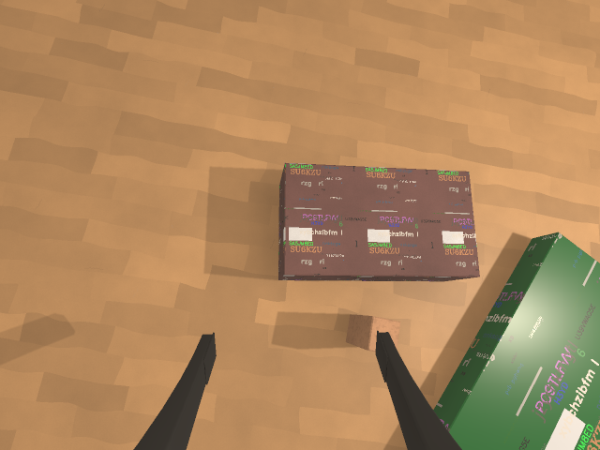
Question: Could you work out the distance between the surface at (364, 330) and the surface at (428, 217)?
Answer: 0.104 m

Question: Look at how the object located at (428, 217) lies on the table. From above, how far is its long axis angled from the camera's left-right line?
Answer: 0 degrees

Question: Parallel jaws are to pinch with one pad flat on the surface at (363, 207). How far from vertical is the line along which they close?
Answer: 0 degrees

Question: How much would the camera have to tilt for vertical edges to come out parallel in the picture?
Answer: 76 degrees

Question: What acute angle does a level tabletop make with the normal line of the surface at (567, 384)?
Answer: 90 degrees

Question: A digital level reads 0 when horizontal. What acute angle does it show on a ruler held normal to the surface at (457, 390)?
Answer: 0 degrees

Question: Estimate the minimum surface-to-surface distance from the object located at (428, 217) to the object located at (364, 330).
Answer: 0.030 m

